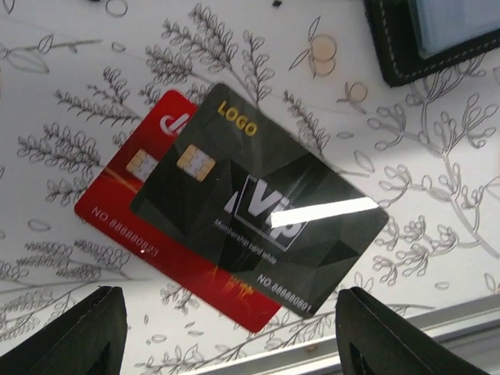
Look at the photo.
(1) Bucketing x into two bins where bin 0 is the right half, which does the part of the card holder @ (404,64) fall in, column 0 or column 1?
A. column 0
B. column 1
Solution: A.
(2) Does the left side of the frame lie nearer to the card holder @ (404,64) than the right side does?
A. yes
B. no
Solution: B.
(3) If the photo is trimmed a little at a time from the bottom, which of the black VIP card @ (240,194) or the red VIP card @ (249,309) gets cut off first?
A. the red VIP card
B. the black VIP card
Solution: A.
